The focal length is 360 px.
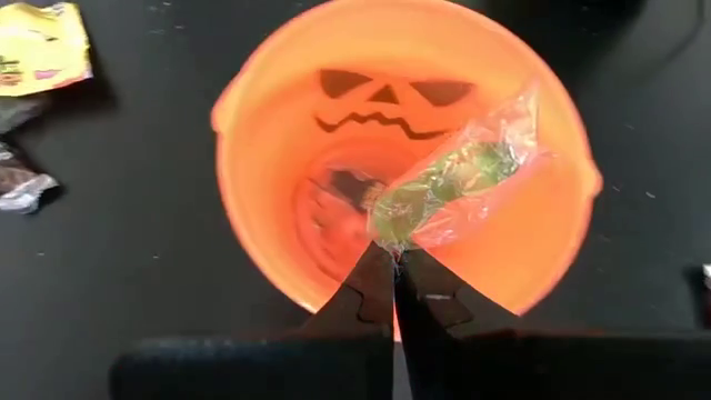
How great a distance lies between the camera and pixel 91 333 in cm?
21.2

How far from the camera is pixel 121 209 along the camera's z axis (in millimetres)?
232

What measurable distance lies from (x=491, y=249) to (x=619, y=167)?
18.9 cm

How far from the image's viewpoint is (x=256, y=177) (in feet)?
0.521

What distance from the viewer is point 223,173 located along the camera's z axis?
5.07 inches

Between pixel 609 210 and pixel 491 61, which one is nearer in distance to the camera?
pixel 491 61

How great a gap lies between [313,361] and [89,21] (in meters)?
0.332

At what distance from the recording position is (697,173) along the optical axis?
0.957ft

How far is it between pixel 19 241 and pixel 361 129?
22.5 cm

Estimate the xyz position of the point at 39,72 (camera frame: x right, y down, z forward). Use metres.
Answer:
(-0.203, -0.080, 0.230)

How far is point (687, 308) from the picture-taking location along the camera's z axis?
0.260m

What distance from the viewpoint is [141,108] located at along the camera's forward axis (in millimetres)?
251

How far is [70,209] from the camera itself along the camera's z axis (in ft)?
0.749

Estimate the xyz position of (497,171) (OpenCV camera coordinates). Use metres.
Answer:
(0.043, -0.008, 0.109)

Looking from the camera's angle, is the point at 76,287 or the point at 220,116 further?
the point at 76,287

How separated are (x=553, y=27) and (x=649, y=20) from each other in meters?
0.098

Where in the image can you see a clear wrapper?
(450, 183)

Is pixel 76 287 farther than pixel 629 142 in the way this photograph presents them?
No
